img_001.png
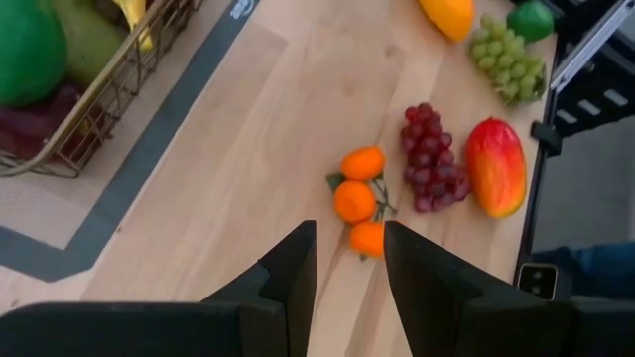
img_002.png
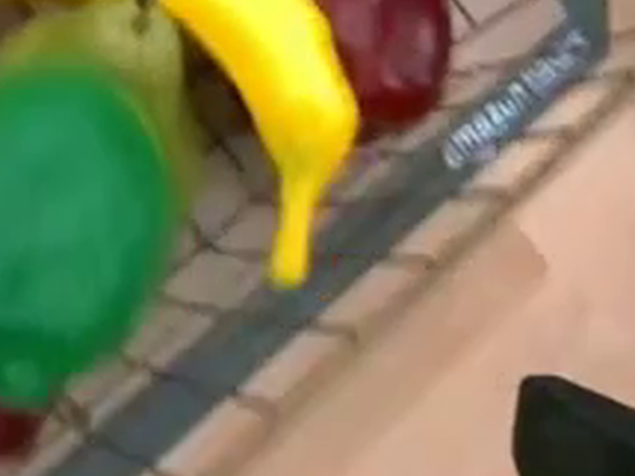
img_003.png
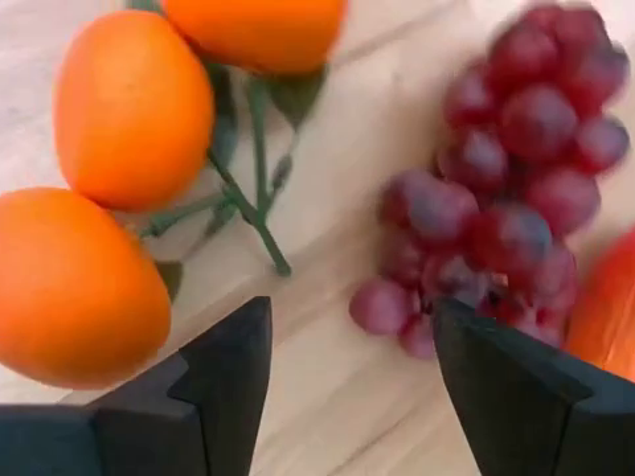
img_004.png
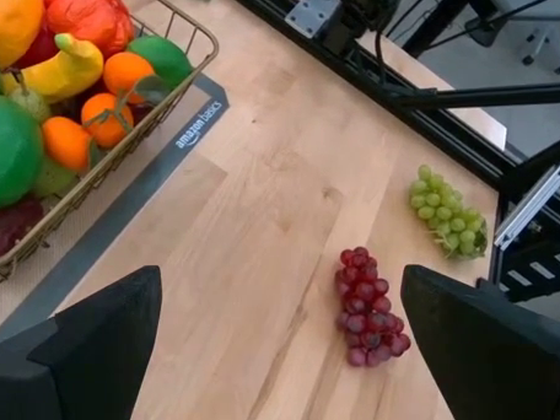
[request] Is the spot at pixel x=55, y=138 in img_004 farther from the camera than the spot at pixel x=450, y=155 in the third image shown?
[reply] yep
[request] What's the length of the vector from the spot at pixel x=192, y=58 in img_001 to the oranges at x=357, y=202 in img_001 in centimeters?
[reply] around 22.1 cm
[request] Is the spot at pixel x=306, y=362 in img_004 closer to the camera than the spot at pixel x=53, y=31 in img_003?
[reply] nope
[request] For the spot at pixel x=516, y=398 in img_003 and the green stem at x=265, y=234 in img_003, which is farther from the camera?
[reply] the green stem at x=265, y=234 in img_003
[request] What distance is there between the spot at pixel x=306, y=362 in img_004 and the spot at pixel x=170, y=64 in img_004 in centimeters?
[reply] around 31.1 cm
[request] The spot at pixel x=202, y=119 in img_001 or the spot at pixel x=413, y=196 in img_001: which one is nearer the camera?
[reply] the spot at pixel x=202, y=119 in img_001
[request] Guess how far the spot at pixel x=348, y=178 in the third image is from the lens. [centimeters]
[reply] around 14.3 cm
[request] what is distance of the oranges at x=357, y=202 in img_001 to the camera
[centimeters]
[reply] around 30.9 cm
